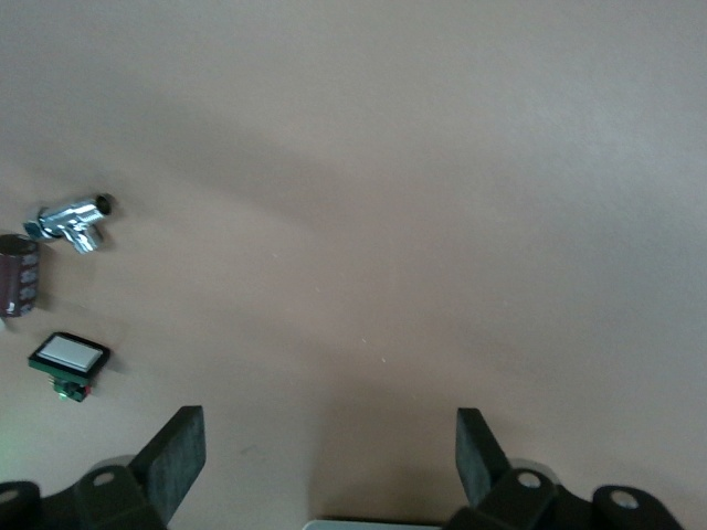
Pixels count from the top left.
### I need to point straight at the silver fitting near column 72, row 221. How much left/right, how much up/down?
7.6 inches to the left, 3.3 inches up

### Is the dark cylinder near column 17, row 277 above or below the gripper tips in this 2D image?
above

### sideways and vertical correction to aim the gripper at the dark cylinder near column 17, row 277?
9.8 inches to the left, 1.7 inches up

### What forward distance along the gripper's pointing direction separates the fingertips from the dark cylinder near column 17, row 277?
6.4 inches

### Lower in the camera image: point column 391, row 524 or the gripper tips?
point column 391, row 524

